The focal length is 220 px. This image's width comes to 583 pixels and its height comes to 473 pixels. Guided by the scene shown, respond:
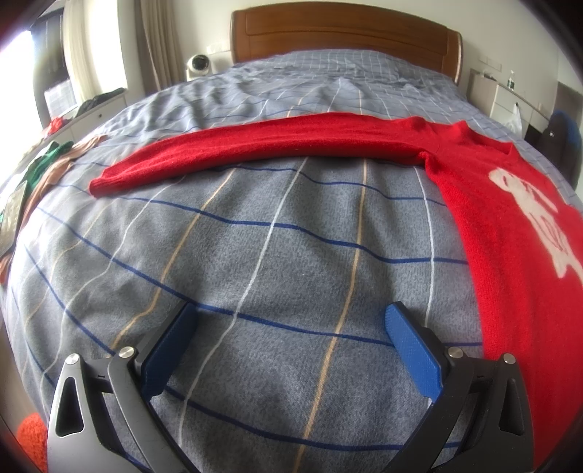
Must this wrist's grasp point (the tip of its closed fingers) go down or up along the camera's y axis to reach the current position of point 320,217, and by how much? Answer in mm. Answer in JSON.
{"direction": "up", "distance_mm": 48}

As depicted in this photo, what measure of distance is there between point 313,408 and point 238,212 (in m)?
0.107

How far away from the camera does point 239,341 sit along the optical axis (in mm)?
81

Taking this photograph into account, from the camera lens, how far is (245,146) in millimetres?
166

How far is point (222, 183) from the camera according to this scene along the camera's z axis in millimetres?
146

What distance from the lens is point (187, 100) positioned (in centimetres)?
36.9

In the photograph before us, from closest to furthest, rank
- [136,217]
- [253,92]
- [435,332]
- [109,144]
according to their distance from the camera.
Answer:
[435,332] → [136,217] → [109,144] → [253,92]

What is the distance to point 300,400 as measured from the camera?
0.218ft

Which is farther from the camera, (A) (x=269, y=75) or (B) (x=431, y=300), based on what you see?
(A) (x=269, y=75)

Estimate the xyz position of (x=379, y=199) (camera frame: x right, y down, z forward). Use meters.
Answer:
(0.058, -0.027, 0.134)

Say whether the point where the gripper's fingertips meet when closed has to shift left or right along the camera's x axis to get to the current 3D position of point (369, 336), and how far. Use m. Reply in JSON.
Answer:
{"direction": "right", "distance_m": 0.032}

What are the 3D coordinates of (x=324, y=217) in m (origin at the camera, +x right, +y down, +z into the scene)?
(0.020, -0.013, 0.125)

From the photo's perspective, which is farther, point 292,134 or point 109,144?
point 109,144

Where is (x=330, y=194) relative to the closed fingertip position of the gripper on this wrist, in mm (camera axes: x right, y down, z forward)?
(26, -65, 10)

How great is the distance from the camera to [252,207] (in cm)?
12.9

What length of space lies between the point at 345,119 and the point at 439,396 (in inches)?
10.27

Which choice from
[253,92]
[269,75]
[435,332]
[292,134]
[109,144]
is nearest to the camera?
[435,332]

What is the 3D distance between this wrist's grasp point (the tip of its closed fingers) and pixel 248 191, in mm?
71

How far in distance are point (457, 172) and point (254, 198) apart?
0.604ft

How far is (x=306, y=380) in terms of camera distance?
2.81 inches

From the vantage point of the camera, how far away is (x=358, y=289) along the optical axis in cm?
9.5

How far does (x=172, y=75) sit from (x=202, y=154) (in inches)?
86.11

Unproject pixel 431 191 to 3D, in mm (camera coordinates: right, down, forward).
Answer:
(109, -38, 144)

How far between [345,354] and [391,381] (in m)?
0.023

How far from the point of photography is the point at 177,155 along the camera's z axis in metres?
0.175

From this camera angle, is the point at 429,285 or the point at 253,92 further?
the point at 253,92

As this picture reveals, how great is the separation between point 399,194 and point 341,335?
0.106 metres
